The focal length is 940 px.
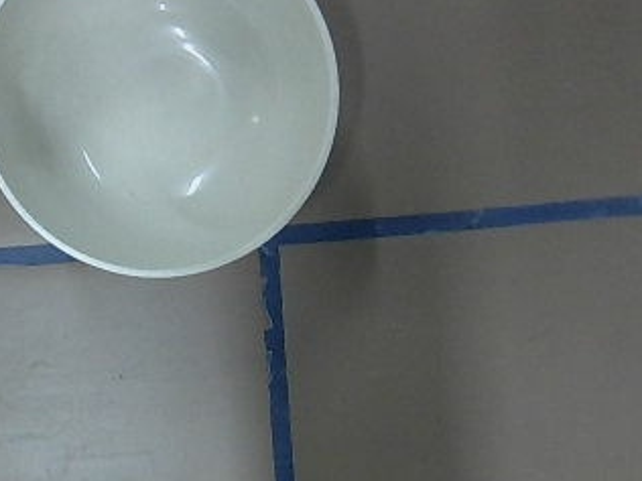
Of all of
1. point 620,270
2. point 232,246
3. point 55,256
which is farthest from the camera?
point 620,270

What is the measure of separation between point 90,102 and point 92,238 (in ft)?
0.254

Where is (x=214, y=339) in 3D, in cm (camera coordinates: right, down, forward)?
(-5.3, 5.0, 46.8)

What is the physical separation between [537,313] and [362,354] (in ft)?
0.294

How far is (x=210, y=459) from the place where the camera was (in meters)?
0.469

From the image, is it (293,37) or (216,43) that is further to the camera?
(216,43)

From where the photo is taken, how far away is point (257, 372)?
0.470 metres

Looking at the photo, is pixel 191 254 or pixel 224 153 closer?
pixel 191 254

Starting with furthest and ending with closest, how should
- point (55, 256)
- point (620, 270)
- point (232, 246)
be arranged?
point (620, 270) > point (55, 256) > point (232, 246)

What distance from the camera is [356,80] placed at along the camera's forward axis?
47.2 centimetres

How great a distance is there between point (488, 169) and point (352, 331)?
103mm

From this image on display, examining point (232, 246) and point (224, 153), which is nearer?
point (232, 246)

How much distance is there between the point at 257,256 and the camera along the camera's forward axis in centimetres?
47.0

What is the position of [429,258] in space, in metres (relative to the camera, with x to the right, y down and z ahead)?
(0.053, 0.010, 0.478)

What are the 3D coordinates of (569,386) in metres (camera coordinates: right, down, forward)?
(0.126, 0.075, 0.488)

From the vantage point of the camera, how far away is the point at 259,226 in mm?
416

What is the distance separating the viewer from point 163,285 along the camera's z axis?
46.5cm

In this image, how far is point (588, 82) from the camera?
48.2 centimetres

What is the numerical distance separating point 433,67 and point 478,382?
0.157 meters

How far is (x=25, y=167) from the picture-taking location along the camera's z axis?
41.8 centimetres

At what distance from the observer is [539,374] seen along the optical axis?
1.594 ft

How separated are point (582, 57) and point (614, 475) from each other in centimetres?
21.1

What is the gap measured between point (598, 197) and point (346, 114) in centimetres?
13.1
